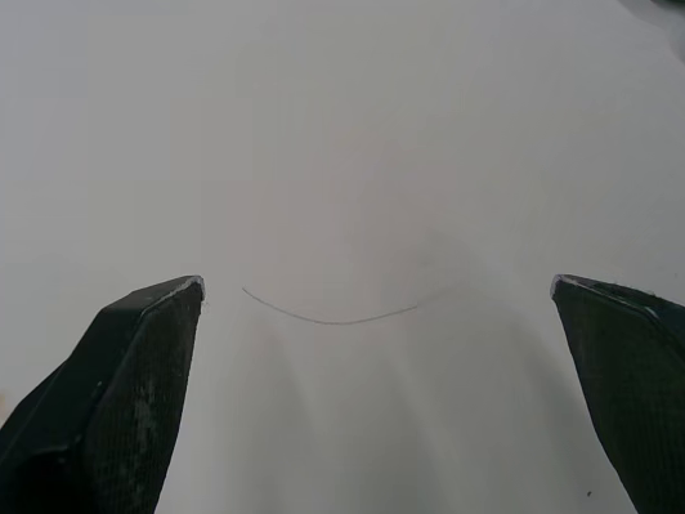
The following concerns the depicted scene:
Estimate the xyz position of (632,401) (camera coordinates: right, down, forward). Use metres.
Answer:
(0.044, 0.022, 0.076)

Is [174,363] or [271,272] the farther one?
[271,272]

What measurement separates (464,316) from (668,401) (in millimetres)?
78

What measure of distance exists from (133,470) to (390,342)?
8.6cm

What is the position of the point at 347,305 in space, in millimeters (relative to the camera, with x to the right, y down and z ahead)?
(2, 14, 147)

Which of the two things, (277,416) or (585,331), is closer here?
(585,331)

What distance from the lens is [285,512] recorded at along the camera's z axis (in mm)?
120

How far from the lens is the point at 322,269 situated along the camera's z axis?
15.2 cm

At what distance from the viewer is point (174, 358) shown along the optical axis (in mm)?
84

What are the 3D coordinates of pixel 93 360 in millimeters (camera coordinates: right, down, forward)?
(-31, 13, 64)

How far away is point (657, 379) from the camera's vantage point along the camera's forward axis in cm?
7.1

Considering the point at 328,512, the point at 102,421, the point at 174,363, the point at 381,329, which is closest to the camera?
the point at 102,421

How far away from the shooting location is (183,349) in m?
0.089

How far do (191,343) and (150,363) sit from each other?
0.023 meters

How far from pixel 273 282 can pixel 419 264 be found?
1.73 inches

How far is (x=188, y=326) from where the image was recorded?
0.305 ft

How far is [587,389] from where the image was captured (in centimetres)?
9.0

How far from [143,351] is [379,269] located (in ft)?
0.302

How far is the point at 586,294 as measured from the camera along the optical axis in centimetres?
9.0

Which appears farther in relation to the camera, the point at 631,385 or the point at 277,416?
the point at 277,416

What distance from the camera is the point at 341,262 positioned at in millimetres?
154

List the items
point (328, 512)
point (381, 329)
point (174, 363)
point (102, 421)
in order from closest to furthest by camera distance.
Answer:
point (102, 421), point (174, 363), point (328, 512), point (381, 329)
